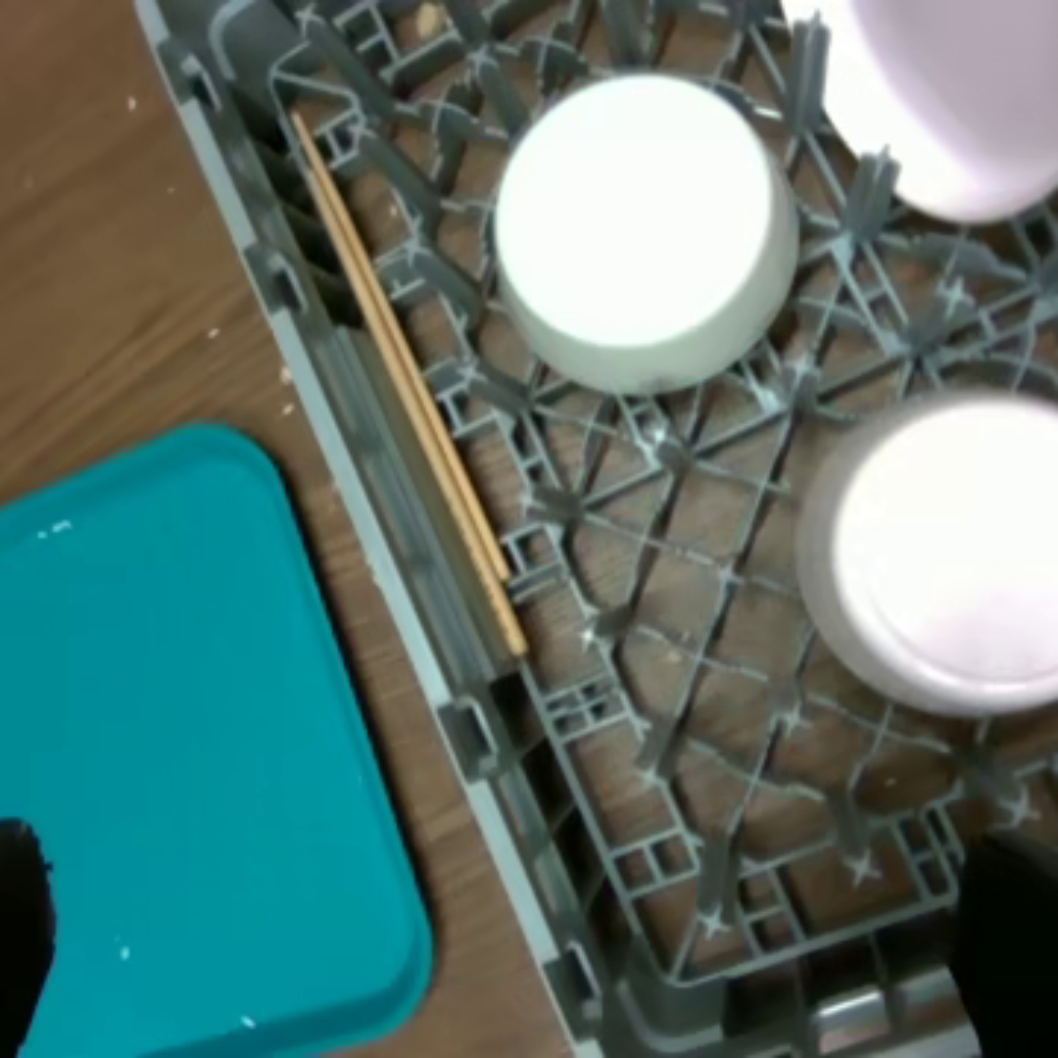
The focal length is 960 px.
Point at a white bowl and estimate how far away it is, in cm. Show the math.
Position in the image: (642, 201)
Edges: (645, 74), (645, 392)
Size in the image = 392 - 74 = 318 px
Physical size ≈ 11.0 cm
Distance from the camera = focal length * physical size / size in the image = 960 * 11.0 / 318 = 33.2 cm
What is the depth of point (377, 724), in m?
0.453
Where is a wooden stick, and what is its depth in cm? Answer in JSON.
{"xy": [395, 351], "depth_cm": 42.9}
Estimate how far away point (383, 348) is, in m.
0.427
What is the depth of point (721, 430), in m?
0.403
